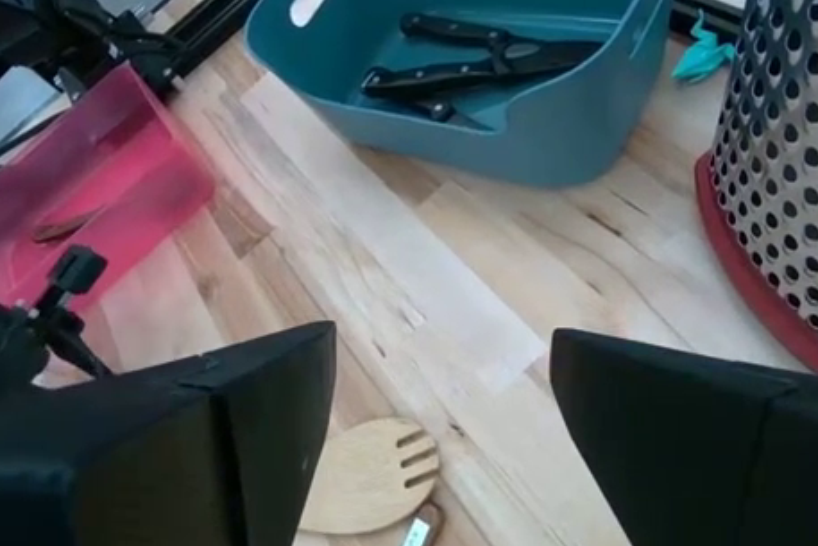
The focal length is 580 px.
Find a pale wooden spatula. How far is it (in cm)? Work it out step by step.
Pixel: (374, 473)
Opposite edges: (359, 533), (391, 417)
Apparent size = √((391 − 359)² + (533 − 417)²) = 120 px
Real size ≈ 6.8 cm
Distance from the camera = focal length × real size / apparent size = 580 × 6.8 / 120 = 32.9 cm
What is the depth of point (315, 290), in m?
0.436
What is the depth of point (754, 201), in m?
0.264
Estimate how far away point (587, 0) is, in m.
0.432
